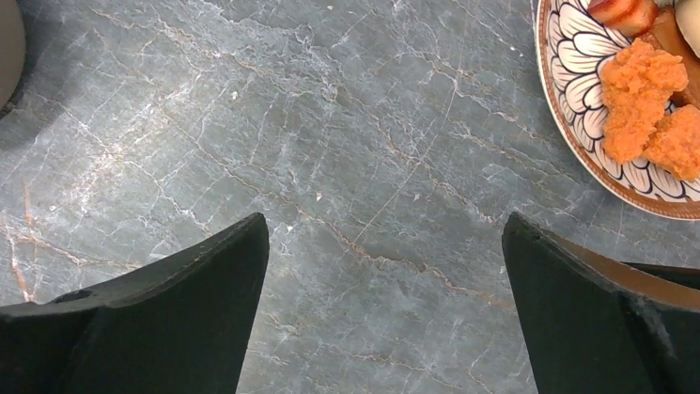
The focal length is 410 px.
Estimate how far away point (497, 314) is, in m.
0.26
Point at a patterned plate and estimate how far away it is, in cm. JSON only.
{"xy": [568, 60], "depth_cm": 25.1}
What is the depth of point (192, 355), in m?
0.09
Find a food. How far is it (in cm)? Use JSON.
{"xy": [642, 98], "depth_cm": 23.0}
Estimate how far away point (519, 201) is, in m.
0.26
